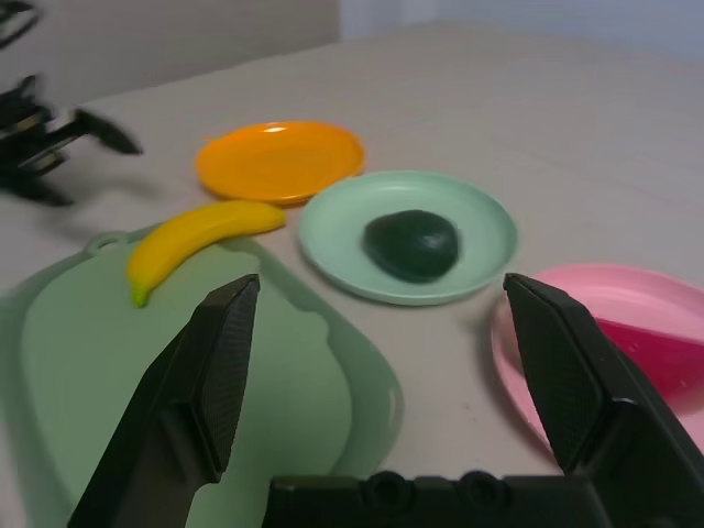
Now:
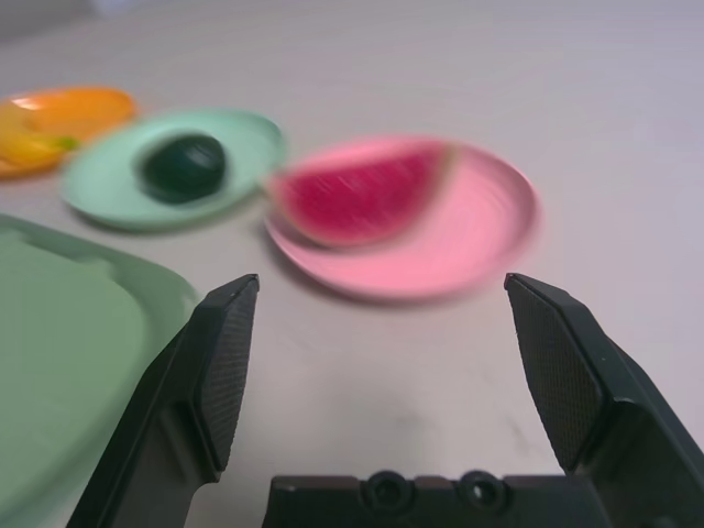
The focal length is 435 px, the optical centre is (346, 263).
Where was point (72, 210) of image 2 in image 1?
[301, 254]
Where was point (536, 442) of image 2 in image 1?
out of view
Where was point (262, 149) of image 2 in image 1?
[485, 233]
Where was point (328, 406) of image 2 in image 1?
out of view
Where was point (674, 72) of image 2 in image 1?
out of view
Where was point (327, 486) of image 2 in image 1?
on the gripper
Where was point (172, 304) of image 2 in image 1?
[378, 393]
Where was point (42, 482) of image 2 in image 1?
out of view
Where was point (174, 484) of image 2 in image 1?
on the gripper
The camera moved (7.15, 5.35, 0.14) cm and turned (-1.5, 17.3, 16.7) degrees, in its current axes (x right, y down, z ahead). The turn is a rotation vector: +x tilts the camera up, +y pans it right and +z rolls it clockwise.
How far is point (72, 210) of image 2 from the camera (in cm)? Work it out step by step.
Same point in image 1: (301, 254)
Lens distortion: small
With the camera's turn undone = (301, 254) rotated by (1.5, -17.3, -16.7) degrees = (159, 276)
Disparity in x = 159 − 72 = 87 px
Pixels from centre = 159 − 346 = -187 px
Depth = (focal length × move right − pixels from centre × move ahead) / disparity = (435 × 7.15 − (-187) × 0.14) / 87 = (3110.25 − (-26.18)) / 87 = 3136.43 / 87 = 36.1 cm
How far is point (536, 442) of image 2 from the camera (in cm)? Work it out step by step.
Same point in image 1: out of view, so can't triangulate
Depth by eye ≈ 20.5 cm
